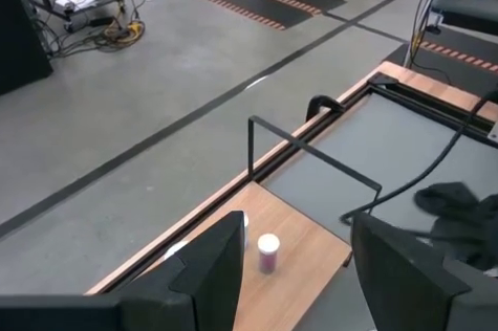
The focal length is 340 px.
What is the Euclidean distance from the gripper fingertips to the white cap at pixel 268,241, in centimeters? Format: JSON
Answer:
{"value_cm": 33.6}
